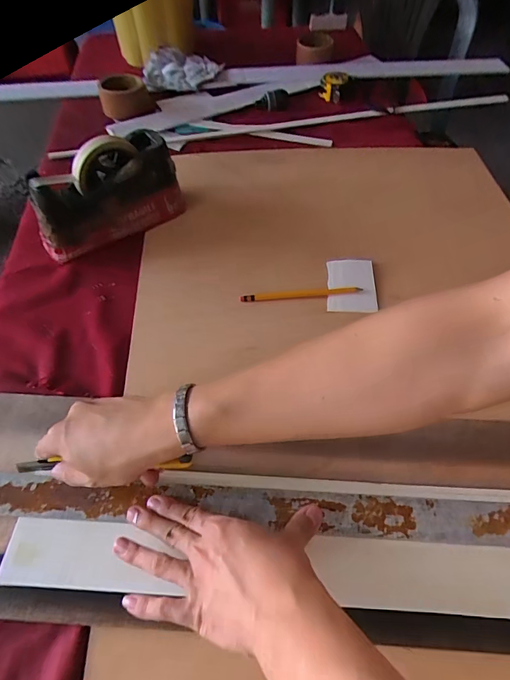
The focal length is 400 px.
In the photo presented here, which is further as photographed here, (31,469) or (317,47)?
(317,47)

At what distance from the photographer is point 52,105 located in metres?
0.871

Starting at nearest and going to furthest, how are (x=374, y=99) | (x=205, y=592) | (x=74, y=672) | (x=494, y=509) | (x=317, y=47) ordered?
1. (x=205, y=592)
2. (x=74, y=672)
3. (x=494, y=509)
4. (x=317, y=47)
5. (x=374, y=99)

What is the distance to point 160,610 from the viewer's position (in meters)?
0.288

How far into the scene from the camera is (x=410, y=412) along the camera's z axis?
255mm

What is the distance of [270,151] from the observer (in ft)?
2.335

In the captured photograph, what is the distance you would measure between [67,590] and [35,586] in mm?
28

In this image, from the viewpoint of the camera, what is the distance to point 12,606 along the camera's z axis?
1.082 ft

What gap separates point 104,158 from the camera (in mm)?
530

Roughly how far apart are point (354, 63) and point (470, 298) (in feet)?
2.865

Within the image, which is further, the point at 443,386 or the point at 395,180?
the point at 395,180

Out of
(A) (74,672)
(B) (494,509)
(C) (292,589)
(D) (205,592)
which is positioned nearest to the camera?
(C) (292,589)

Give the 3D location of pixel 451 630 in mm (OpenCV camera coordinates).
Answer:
(158, 233, 322)

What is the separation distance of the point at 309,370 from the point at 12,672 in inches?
13.08

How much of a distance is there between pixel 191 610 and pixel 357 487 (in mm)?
180

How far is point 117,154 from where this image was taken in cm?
53.6

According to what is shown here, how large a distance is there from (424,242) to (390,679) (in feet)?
2.739

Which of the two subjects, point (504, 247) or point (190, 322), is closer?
point (190, 322)

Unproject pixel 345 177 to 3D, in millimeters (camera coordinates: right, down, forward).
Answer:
(163, -290, 718)

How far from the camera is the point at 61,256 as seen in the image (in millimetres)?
554

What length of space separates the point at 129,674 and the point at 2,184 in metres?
2.265

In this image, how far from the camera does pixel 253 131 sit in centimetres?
76.2

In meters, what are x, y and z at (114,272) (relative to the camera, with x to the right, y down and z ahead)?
(-0.195, -0.093, 0.554)
